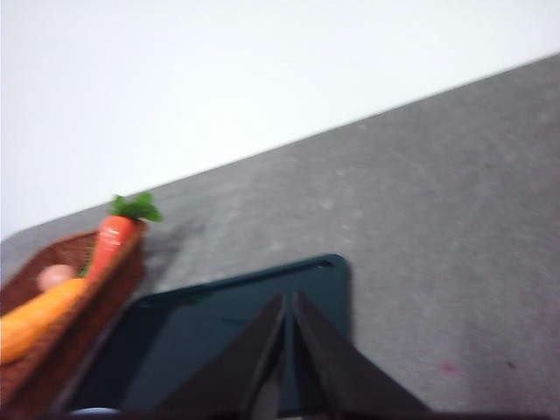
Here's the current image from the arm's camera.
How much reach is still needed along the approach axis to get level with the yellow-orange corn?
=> Around 10.1 inches
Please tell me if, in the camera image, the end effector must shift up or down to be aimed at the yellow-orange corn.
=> Down
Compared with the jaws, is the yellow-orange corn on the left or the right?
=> Left
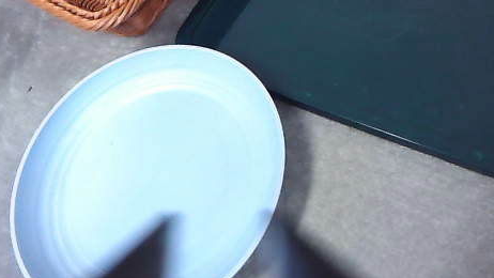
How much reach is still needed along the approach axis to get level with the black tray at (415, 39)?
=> Around 8.5 inches
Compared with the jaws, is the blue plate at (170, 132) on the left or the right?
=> Left
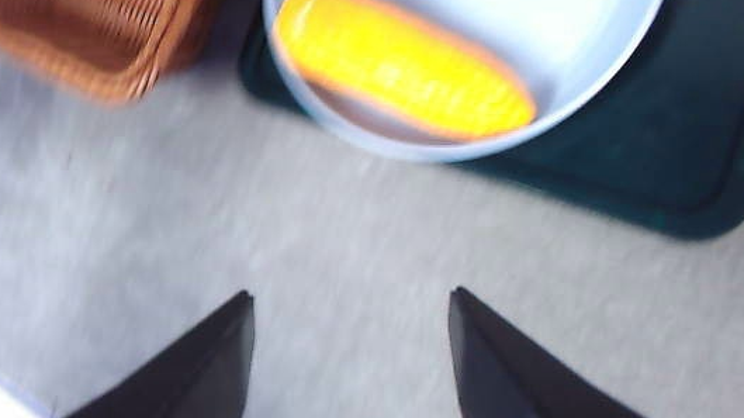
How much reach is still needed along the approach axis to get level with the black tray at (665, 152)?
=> Around 6.0 inches
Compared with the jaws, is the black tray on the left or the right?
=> Right
